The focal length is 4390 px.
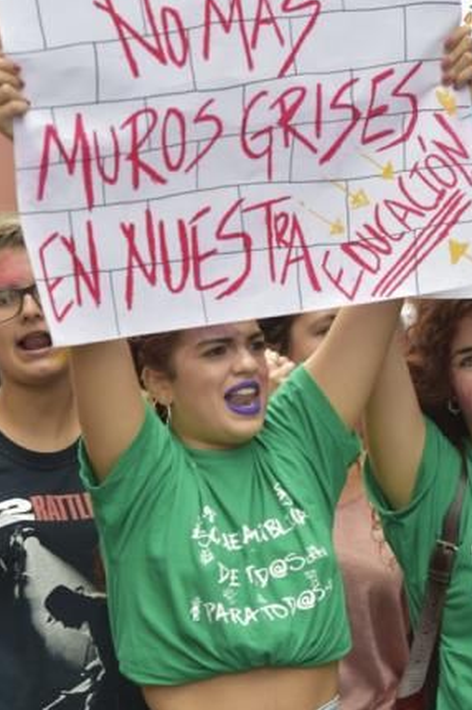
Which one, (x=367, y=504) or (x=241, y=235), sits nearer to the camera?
(x=241, y=235)

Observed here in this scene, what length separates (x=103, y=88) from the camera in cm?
752

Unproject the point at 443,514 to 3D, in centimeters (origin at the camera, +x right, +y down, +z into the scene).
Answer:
(39, 30, 832)

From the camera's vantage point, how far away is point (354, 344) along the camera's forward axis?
800 centimetres

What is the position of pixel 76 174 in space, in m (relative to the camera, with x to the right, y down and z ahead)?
(-0.27, -0.31, 7.49)

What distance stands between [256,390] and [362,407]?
0.31m

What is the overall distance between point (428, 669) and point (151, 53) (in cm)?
147

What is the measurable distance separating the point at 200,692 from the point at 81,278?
0.73m

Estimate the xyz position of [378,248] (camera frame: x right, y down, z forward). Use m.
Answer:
(0.26, -0.19, 7.93)

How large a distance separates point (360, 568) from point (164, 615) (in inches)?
70.7

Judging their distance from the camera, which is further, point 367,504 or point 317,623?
point 367,504

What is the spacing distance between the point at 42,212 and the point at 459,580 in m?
1.26

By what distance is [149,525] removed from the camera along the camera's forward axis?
7.52m

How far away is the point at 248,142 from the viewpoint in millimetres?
7782

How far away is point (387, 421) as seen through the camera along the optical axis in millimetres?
8318

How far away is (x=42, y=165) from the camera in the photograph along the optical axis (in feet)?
24.4

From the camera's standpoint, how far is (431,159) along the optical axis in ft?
26.2

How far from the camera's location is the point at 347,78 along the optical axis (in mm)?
7891

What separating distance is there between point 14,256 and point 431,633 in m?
1.30

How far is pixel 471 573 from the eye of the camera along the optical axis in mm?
8215
